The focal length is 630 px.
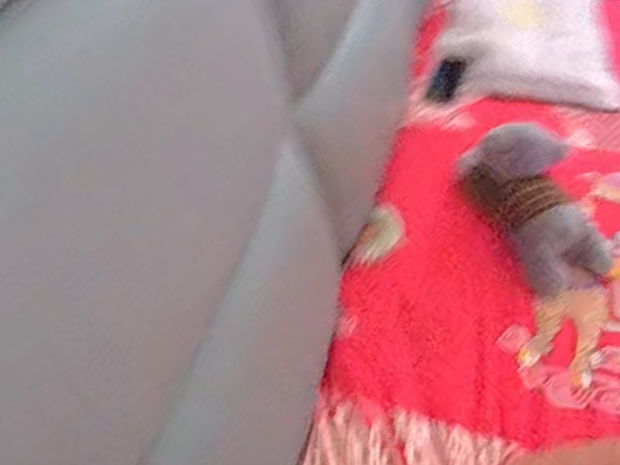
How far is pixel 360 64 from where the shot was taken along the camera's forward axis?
127.1 cm

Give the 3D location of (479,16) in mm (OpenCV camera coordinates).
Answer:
(437, -553, 1532)

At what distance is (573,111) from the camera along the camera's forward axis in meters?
1.276

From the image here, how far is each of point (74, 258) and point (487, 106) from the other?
91.6 centimetres

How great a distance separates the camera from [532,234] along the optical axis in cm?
105.7

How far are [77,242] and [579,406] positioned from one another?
2.387ft

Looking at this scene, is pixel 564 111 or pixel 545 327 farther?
pixel 564 111

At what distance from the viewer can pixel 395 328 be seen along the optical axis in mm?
983

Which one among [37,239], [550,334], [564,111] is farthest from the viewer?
[564,111]

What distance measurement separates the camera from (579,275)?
3.382 feet

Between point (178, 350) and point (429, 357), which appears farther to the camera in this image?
point (429, 357)

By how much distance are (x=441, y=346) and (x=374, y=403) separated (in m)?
0.138

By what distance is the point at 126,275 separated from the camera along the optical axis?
2.432 ft

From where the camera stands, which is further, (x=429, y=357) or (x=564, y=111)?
(x=564, y=111)

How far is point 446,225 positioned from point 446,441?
0.332m

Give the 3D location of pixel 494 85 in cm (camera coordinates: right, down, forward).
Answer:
(41.2, -32.6, 133.9)

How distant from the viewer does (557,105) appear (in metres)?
1.292

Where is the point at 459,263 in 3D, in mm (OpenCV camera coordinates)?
(250, 49, 1034)

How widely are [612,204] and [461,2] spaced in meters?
0.731

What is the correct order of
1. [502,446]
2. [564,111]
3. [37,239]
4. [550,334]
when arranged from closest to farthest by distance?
[37,239] < [502,446] < [550,334] < [564,111]

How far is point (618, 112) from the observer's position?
1241mm

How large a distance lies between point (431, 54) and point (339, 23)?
0.234 meters

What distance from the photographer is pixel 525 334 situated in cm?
99.3
